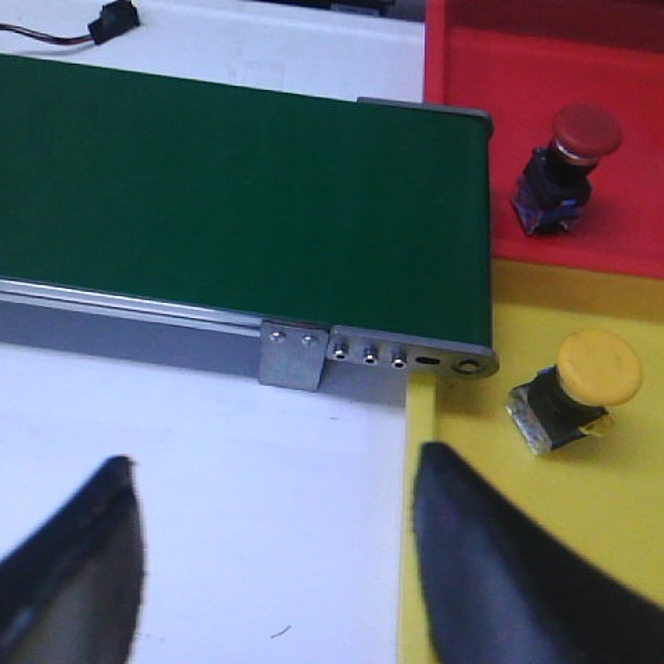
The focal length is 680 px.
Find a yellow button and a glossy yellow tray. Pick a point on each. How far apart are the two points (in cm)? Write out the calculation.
Yellow button: at (599, 367), depth ~ 31.5 cm
Glossy yellow tray: at (627, 497), depth ~ 35.9 cm
Gap across the image ~ 8.0 cm
Depth gap = 35.9 - 31.5 = 4.4 cm
Distance = sqrt(gap across the image**2 + depth gap**2) = sqrt(8.0**2 + 4.4**2) = 9.1 cm
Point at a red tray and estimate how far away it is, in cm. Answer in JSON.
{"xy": [513, 58], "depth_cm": 52.2}
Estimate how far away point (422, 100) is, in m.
0.457
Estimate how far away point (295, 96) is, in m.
0.396
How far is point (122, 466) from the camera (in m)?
0.113
